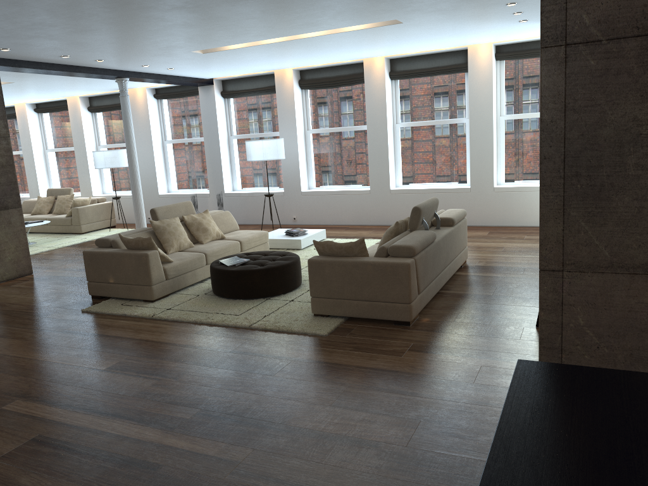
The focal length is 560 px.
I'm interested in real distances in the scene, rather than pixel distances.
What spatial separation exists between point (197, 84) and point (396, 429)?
9.45m

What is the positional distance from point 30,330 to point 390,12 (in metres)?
5.03

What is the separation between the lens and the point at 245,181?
11985 millimetres

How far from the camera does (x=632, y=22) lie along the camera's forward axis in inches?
90.9

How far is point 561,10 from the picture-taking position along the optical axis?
2410 millimetres

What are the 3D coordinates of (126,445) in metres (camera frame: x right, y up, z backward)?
(-1.17, -1.20, -3.31)

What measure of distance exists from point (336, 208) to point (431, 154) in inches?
81.0

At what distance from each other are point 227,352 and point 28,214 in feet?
34.3

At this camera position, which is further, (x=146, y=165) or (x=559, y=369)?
(x=146, y=165)

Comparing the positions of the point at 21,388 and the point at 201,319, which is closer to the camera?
the point at 21,388

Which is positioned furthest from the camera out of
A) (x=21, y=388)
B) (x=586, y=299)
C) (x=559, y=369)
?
(x=21, y=388)

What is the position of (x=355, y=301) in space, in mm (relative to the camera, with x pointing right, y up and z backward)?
(288, -539, -5163)

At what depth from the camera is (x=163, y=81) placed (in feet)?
34.0

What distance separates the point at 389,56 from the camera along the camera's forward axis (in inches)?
386

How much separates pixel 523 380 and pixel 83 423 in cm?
297

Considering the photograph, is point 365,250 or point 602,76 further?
point 365,250

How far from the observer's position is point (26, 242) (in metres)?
8.19

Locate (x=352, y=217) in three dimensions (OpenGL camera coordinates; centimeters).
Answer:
(55, 49, -1072)

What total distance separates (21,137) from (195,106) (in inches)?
206

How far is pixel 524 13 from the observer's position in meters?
6.74

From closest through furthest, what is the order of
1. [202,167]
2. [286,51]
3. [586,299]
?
1. [586,299]
2. [286,51]
3. [202,167]

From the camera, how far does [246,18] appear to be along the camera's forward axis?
598cm

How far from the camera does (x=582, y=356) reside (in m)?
2.65
